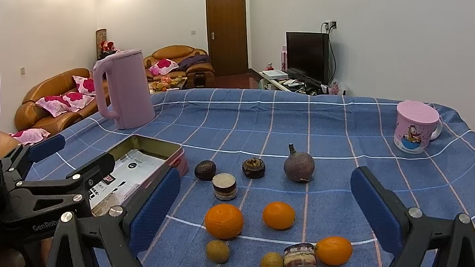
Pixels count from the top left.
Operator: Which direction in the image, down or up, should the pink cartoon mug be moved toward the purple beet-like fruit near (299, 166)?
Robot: Down
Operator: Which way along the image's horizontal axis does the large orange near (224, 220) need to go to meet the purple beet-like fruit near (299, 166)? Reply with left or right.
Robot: Right
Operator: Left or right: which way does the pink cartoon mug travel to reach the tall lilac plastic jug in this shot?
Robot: Left
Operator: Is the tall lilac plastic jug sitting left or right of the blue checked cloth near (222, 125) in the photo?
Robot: Left
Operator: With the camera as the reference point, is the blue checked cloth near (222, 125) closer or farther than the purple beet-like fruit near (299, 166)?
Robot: Farther
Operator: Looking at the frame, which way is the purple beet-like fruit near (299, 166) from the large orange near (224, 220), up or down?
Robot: Up
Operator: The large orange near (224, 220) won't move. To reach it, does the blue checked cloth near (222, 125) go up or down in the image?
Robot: Down
